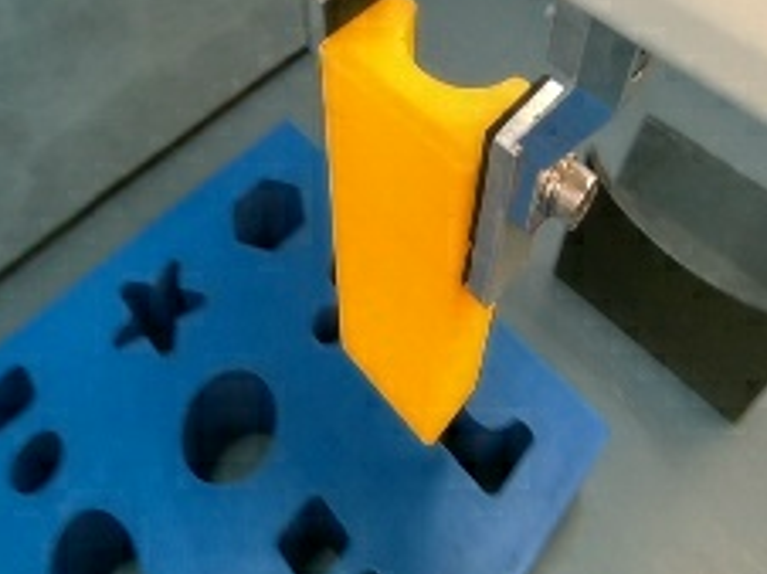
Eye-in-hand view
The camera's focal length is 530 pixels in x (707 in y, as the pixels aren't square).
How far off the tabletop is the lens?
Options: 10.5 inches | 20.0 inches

10.5 inches

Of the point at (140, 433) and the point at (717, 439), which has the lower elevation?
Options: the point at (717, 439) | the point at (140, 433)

the point at (717, 439)

